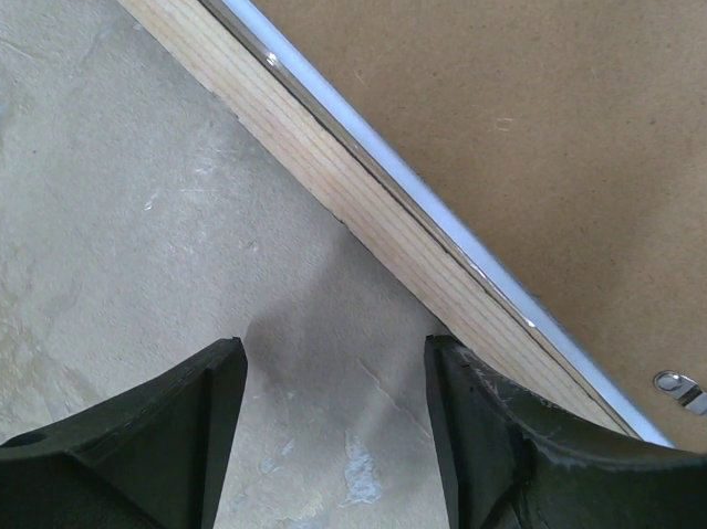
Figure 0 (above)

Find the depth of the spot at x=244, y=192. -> about 14.6 cm
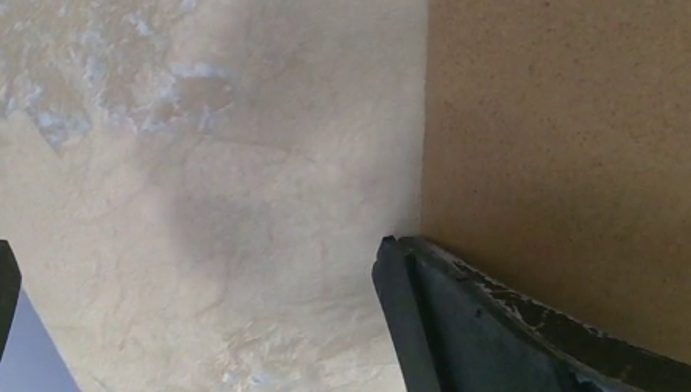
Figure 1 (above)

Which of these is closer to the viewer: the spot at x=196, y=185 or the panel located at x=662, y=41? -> the panel located at x=662, y=41
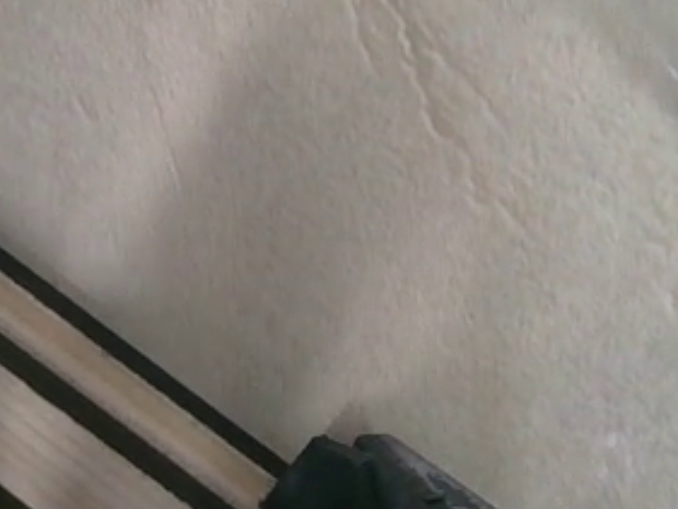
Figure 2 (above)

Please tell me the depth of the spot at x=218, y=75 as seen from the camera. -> about 13.9 cm
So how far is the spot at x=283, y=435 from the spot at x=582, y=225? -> about 5.0 cm
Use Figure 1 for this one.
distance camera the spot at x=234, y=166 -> about 16.6 cm
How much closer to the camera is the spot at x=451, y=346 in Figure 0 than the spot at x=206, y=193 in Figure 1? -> 4.1 cm
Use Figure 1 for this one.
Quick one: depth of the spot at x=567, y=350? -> about 9.3 cm
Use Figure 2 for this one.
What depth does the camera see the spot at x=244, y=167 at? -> about 14.2 cm
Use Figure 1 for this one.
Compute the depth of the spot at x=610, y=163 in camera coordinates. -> about 13.1 cm
